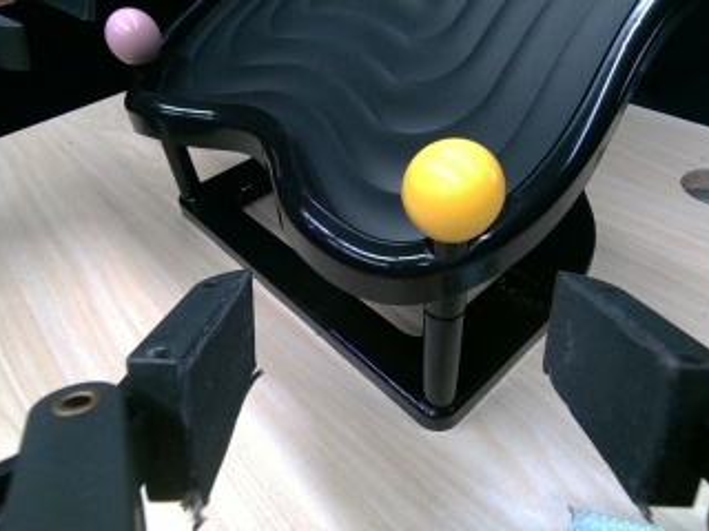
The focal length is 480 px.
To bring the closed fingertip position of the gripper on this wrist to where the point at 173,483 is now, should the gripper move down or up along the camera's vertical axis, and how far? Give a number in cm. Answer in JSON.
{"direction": "down", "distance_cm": 2.5}

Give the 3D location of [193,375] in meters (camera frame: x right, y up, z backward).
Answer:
(-0.022, -0.015, -0.067)

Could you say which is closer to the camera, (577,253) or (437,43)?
(437,43)

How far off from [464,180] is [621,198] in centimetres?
26.3

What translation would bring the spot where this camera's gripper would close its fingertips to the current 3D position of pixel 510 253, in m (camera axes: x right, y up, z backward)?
(0.044, 0.011, -0.052)

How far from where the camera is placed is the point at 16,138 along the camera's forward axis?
19.71 inches

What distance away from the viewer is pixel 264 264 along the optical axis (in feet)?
1.021

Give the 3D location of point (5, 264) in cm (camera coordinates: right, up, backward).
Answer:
(-25.7, 0.1, -35.2)

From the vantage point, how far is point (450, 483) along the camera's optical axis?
0.697 ft

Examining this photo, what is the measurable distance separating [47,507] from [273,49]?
266 mm

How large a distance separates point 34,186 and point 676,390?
496 millimetres

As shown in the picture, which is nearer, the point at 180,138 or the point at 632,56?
the point at 632,56

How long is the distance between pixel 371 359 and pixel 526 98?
0.469ft

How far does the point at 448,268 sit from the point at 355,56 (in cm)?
13.6

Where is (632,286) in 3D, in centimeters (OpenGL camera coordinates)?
(16.6, -1.3, -28.6)

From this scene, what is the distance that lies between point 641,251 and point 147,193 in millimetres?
373

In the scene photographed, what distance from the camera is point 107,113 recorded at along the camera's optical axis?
523 mm

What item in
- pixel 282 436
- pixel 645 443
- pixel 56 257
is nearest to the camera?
pixel 645 443

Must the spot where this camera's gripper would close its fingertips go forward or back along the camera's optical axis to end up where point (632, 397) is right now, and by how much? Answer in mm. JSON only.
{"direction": "back", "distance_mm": 40}

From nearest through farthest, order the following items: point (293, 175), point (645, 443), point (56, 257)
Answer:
point (645, 443) → point (293, 175) → point (56, 257)

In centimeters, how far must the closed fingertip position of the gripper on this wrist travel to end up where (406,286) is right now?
5.6

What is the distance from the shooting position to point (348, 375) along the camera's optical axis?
258 millimetres

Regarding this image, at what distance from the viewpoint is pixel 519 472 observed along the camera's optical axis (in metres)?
0.214

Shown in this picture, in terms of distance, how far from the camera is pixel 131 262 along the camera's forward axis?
340mm

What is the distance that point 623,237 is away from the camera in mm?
317

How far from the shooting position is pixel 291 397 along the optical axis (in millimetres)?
251

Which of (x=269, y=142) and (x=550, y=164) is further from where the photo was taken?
(x=269, y=142)
